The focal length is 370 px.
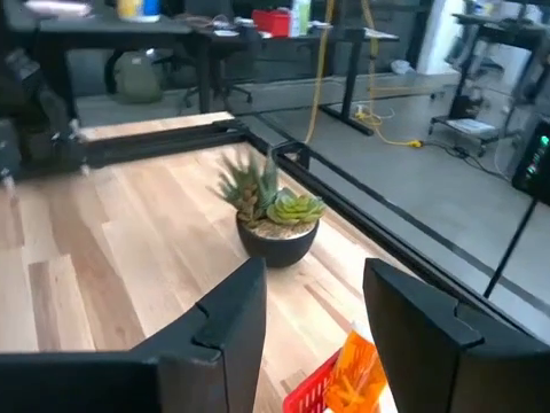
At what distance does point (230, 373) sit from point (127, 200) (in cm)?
54.4

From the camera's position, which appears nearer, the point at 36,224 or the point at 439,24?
the point at 36,224

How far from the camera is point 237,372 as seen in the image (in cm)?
7.0

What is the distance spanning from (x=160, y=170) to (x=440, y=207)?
2065 mm

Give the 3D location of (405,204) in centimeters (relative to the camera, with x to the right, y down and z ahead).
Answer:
(81.0, -1.1, 228.5)

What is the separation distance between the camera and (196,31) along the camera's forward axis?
223.3 centimetres

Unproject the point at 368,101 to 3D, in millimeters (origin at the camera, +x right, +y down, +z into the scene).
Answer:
(965, -1082, 3794)

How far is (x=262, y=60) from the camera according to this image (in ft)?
12.02

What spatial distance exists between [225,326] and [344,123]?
347.5 centimetres

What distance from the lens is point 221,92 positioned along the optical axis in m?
3.44

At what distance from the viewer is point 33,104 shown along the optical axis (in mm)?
545

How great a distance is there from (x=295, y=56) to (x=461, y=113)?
170.2cm

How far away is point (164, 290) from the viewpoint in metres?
0.42

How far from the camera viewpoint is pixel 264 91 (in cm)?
378.0

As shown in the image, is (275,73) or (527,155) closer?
(527,155)

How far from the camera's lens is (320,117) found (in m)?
3.46

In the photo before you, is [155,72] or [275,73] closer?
[155,72]

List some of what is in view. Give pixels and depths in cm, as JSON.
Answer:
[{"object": "orange bottle", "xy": [353, 366], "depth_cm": 27.1}]
